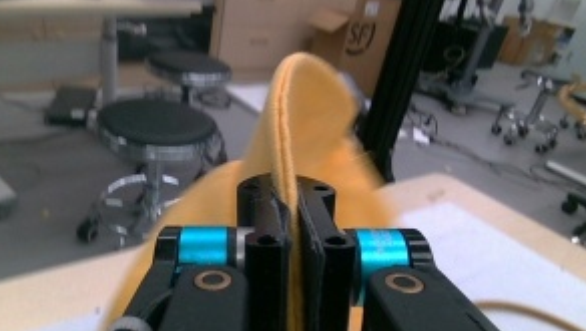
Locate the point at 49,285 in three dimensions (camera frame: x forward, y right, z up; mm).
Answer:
(292, -177, -87)

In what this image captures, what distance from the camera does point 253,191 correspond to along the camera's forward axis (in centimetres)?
10.7

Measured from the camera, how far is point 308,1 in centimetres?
303.2

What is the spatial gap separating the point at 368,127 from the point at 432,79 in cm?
253.1

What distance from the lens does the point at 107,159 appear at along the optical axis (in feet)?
5.652

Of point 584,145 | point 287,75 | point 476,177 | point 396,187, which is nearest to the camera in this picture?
point 287,75

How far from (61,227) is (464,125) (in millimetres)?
2652

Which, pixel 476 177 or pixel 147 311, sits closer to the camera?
pixel 147 311

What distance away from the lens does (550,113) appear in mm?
3487

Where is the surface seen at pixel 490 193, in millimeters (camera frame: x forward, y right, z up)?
(2190, 930, -139)

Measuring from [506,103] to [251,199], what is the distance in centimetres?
369.7

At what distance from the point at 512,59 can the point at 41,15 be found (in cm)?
503.0

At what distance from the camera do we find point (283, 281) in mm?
81

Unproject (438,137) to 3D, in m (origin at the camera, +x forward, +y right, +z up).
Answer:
(2.778, 0.867, 0.164)

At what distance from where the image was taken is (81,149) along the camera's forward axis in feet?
5.763

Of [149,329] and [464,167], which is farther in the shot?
[464,167]

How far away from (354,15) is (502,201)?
4.707 feet

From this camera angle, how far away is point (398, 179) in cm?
210.4

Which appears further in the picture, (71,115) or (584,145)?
(584,145)

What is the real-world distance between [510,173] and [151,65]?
1.954 m

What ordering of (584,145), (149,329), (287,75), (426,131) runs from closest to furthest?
(149,329) → (287,75) → (426,131) → (584,145)

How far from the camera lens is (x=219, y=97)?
2613mm

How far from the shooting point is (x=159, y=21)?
95.60 inches
